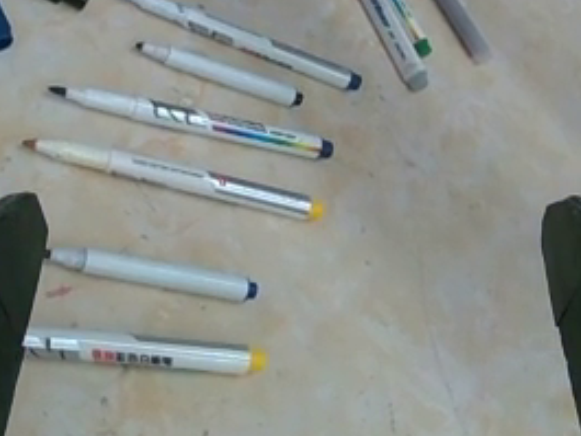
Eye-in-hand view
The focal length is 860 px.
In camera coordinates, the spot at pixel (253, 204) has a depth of 37cm.
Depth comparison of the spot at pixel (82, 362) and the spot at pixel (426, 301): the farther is the spot at pixel (426, 301).
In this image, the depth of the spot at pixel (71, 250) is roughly 31cm.
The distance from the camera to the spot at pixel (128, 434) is 30cm.
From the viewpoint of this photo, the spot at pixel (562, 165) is 52cm away.
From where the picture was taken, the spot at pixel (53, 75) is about 35cm away.
